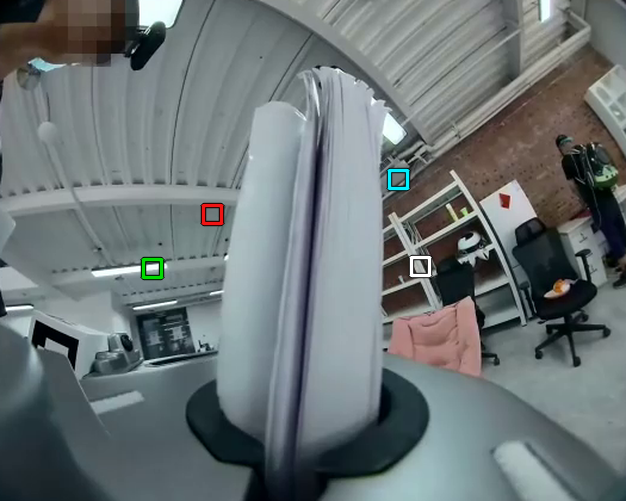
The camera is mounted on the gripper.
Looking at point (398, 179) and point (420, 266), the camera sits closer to point (420, 266).
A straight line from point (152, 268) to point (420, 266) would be 3.93 m long.
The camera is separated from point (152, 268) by 2.18 m.
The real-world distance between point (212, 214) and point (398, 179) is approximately 3.09 m.
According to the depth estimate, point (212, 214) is 2.50 m from the camera.
